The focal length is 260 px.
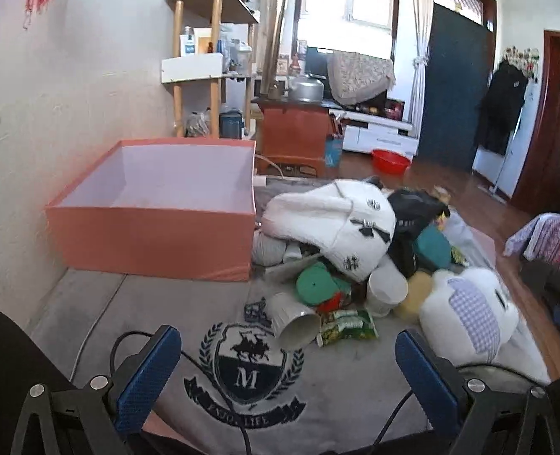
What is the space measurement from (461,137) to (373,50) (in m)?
1.362

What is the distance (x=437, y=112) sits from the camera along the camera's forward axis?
2.188 meters

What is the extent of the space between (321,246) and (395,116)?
2.361m

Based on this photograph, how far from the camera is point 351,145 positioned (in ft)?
7.179

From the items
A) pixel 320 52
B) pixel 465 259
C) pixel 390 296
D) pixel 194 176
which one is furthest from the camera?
pixel 320 52

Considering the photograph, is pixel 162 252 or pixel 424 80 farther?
pixel 424 80

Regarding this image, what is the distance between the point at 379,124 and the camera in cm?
207.4

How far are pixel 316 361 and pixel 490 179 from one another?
296.7 centimetres

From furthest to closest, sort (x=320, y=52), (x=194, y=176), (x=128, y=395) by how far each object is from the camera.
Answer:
(x=320, y=52) → (x=194, y=176) → (x=128, y=395)

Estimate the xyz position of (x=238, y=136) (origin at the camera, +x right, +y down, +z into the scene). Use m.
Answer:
(-0.167, -0.368, 0.986)

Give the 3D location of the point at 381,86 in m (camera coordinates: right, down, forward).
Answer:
(0.902, -1.303, 1.967)

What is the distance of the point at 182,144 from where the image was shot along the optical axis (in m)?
0.520

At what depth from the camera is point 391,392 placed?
235 mm

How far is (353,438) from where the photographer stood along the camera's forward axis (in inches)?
7.57

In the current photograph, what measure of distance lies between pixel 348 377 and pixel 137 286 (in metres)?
0.316

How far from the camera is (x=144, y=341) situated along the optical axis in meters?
0.267

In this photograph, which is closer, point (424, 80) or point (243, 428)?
point (243, 428)

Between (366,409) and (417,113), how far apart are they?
2.605 meters

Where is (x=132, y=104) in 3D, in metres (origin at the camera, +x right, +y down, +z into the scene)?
(-0.373, -0.324, 0.531)

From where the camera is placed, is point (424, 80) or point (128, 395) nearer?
point (128, 395)

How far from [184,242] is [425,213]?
1.145ft

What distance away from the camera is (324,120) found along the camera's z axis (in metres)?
1.472

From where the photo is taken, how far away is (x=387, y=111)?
211.8 cm
